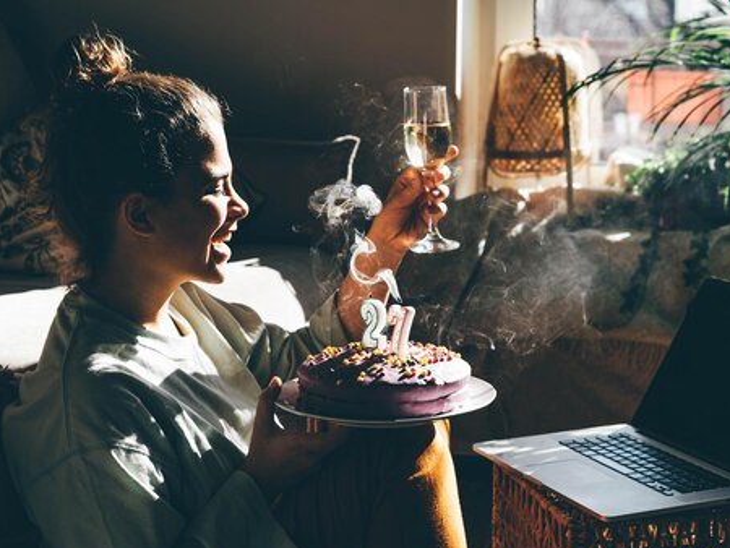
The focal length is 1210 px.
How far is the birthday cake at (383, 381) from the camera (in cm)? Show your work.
Edge pixels: (297, 380), (469, 380)
Actual span ≈ 22.0 cm
Span in pixels = 469 − 297 = 172 px
Depth = focal length × actual span / span in pixels = 1210 × 22.0 / 172 = 154.8 cm
